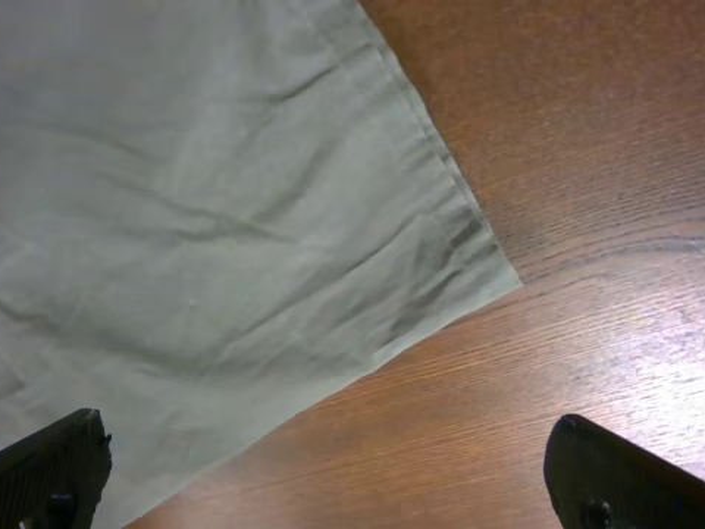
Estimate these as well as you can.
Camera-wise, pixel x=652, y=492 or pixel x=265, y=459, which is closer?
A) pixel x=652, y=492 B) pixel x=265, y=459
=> A)
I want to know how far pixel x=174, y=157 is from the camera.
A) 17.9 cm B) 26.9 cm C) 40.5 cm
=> B)
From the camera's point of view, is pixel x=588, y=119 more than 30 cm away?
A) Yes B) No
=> B)
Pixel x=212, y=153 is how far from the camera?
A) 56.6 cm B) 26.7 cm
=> B)
